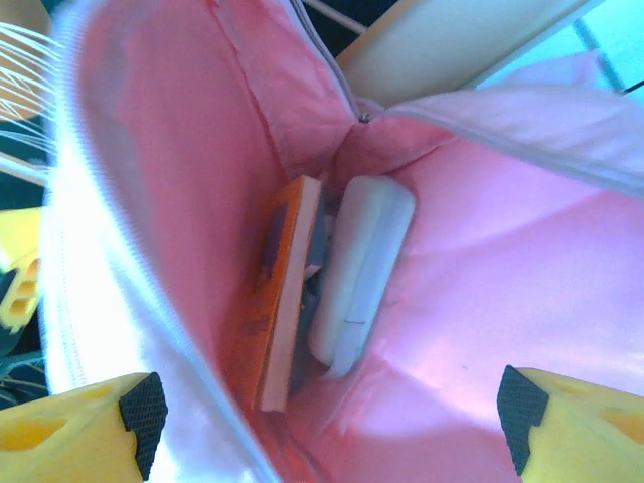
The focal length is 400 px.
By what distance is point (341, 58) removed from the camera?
411mm

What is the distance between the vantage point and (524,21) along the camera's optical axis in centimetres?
37.5

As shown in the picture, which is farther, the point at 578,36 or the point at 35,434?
the point at 578,36

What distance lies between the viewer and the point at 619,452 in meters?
0.057

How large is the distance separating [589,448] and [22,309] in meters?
0.241

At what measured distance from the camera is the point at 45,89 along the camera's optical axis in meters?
0.429

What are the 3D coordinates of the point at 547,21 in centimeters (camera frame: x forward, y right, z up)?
(37.3, 21.5, 21.3)

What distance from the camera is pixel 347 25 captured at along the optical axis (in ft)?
1.258

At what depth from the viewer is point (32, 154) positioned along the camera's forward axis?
0.513m

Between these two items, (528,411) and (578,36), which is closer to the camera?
(528,411)

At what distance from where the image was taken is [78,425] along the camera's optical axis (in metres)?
0.066

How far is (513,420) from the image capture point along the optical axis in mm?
86

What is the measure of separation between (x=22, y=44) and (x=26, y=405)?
1.491ft

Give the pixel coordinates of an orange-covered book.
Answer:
(287, 292)

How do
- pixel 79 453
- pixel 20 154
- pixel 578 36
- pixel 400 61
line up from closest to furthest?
1. pixel 79 453
2. pixel 578 36
3. pixel 400 61
4. pixel 20 154

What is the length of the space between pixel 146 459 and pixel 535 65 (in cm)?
42.9

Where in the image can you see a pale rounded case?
(361, 266)

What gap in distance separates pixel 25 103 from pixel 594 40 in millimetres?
577

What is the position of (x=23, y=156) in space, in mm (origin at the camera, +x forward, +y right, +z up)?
(516, -391, 117)
